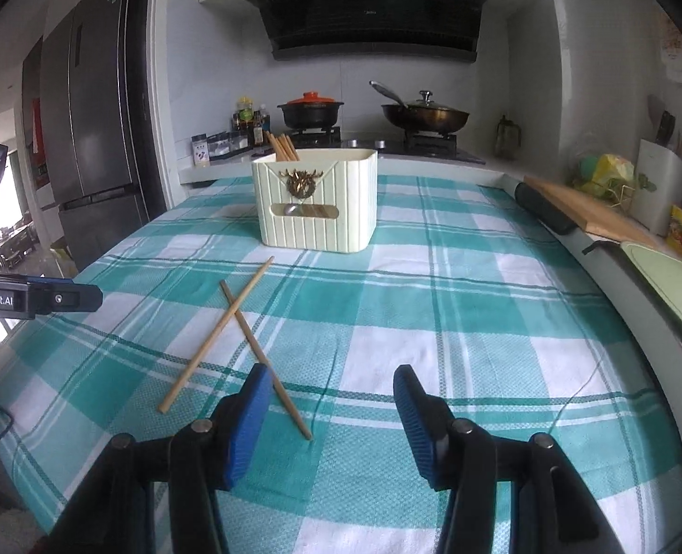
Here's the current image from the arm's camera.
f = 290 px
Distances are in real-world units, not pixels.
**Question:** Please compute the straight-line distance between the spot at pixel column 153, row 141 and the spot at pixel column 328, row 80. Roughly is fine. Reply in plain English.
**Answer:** 82 centimeters

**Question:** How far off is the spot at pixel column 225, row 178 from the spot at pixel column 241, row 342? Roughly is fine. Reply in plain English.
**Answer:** I'd say 76 centimeters.

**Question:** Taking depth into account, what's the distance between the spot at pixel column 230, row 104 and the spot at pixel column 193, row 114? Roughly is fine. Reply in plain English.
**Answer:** 29 centimeters or so.

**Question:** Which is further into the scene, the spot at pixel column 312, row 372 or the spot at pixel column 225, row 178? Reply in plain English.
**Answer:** That's the spot at pixel column 225, row 178.

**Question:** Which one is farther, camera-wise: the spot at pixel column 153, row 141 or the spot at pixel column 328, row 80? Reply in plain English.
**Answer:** I think the spot at pixel column 328, row 80.

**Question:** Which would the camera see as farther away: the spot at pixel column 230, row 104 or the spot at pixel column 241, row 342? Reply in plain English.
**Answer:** I'd go with the spot at pixel column 230, row 104.

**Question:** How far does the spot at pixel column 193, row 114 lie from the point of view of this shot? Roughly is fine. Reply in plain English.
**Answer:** Roughly 85 centimeters from the viewpoint.

